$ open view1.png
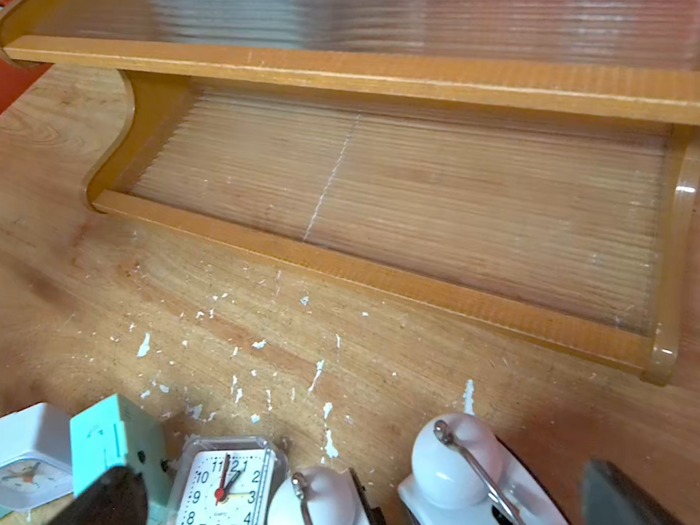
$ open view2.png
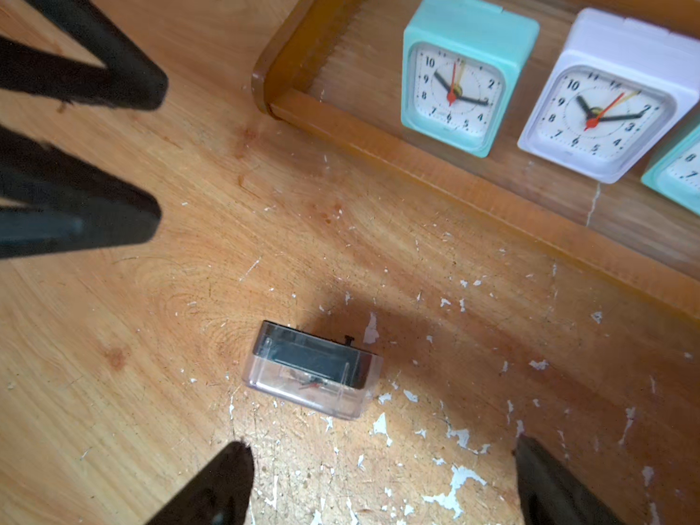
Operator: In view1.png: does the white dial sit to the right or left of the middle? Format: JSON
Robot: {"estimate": "left"}
